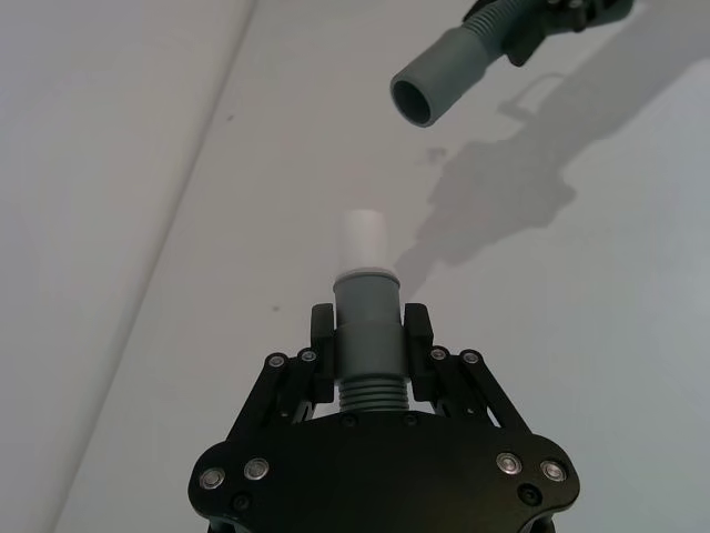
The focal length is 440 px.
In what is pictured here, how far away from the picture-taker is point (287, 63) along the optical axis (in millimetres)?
599

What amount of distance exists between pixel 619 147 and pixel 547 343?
17.1cm

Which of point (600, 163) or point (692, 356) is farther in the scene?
point (600, 163)

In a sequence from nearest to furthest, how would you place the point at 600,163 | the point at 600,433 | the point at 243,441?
the point at 243,441
the point at 600,433
the point at 600,163

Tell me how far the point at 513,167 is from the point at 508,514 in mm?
322

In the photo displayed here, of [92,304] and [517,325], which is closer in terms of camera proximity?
[517,325]

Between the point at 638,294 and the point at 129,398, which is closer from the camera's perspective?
the point at 638,294

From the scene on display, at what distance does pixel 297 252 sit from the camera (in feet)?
1.33

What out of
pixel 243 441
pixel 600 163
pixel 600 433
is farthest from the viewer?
pixel 600 163

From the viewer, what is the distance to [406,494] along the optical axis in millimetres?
98

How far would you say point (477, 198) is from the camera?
0.37 meters

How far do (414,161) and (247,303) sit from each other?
0.20m

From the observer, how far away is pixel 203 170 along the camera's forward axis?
52.7cm

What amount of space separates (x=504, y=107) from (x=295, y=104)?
0.26 m

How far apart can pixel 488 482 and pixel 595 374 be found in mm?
199

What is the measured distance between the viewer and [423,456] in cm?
10.8

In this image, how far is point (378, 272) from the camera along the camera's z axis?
170 millimetres

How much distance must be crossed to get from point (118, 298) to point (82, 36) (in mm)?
246

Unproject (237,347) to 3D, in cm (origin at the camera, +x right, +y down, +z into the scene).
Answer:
(-9.7, 6.6, 36.4)

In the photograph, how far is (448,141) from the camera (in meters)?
0.41

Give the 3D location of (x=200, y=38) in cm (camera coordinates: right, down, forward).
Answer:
(-20.5, -30.6, 57.6)

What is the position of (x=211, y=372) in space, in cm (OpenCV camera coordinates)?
(-11.7, 8.6, 35.9)

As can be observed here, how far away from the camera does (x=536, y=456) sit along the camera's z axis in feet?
0.36
